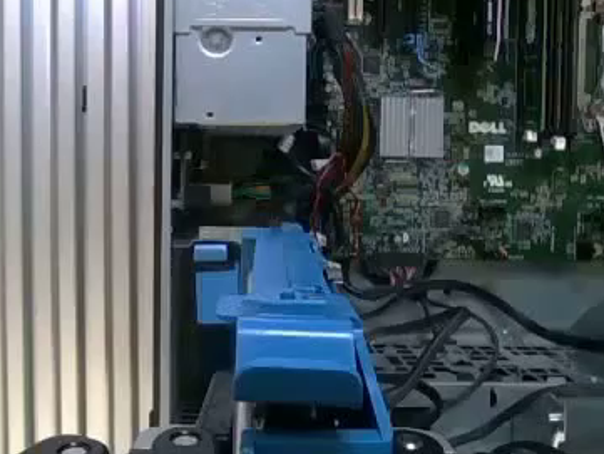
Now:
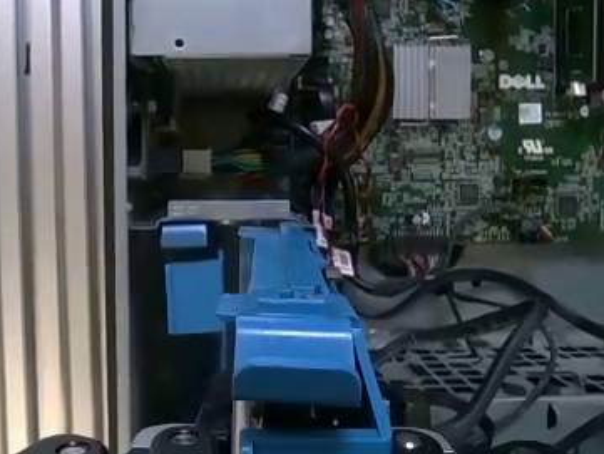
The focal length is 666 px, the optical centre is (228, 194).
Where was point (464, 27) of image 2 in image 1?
[440, 82]
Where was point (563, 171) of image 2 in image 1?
[520, 202]
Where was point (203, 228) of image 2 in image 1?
[224, 247]
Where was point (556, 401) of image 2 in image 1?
[497, 386]
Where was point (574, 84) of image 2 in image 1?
[528, 132]
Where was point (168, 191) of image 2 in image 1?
[198, 216]
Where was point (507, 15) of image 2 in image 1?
[476, 74]
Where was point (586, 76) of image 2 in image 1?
[537, 125]
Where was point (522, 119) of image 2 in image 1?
[487, 158]
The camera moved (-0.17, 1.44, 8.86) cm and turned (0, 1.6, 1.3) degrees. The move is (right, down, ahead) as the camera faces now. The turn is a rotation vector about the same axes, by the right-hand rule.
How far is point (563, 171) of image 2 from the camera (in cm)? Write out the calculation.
In image 1: (520, 202)
Lens distortion: small
With the camera's turn undone = (520, 202) rotated by (0, -1.6, -1.3) degrees = (498, 196)
Disparity in x = 498 − 563 = -65 px
Pixels from centre = 498 − 228 = 270 px
Depth = (focal length × move right − pixels from centre × move ahead) ÷ disparity = (666 × (-0.17) − 270 × 8.86) ÷ (-65) = (-113.22 − 2392.2) ÷ (-65) = -2505.42 ÷ (-65) = 38.5 cm
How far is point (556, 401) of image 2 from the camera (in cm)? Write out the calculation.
In image 1: (497, 386)
Lens distortion: small
With the camera's turn undone = (497, 386) rotated by (0, -1.6, -1.3) degrees = (480, 378)
Disparity in x = 480 − 556 = -76 px
Pixels from centre = 480 − 228 = 252 px
Depth = (focal length × move right − pixels from centre × move ahead) ÷ disparity = (666 × (-0.17) − 252 × 8.86) ÷ (-76) = (-113.22 − 2232.72) ÷ (-76) = -2345.94 ÷ (-76) = 30.9 cm
